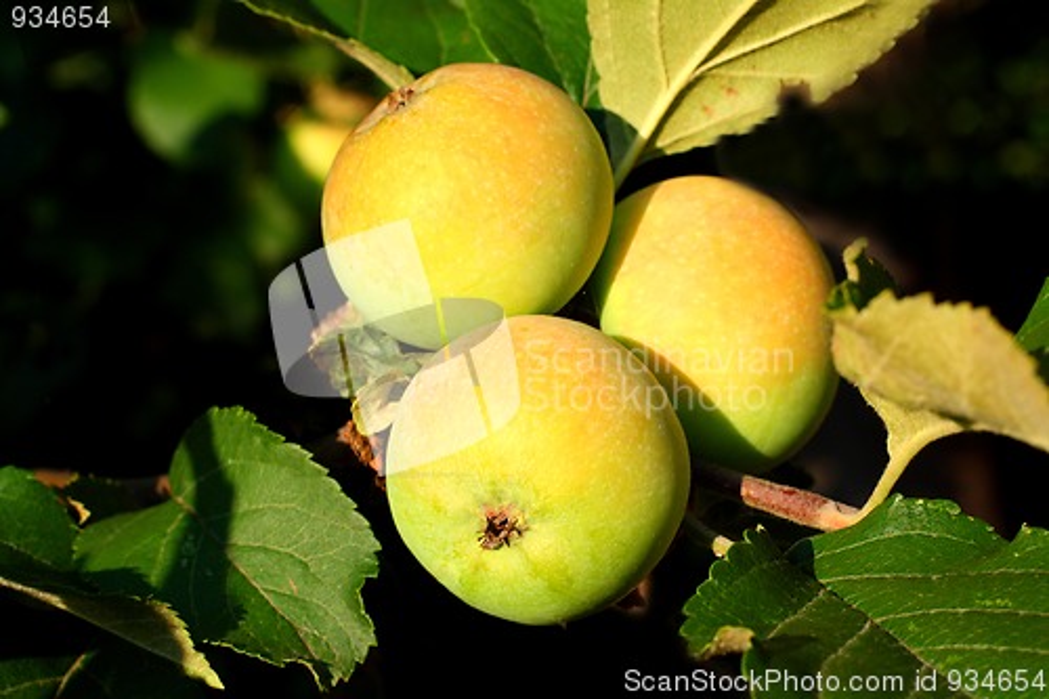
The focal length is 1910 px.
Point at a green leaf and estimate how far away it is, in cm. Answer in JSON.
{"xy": [248, 548], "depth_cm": 40.9}
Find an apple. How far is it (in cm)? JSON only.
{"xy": [538, 469], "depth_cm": 37.2}
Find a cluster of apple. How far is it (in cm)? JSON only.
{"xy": [546, 385], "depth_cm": 37.7}
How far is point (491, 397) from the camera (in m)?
0.378
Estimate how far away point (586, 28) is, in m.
0.450
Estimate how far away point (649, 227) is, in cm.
41.7
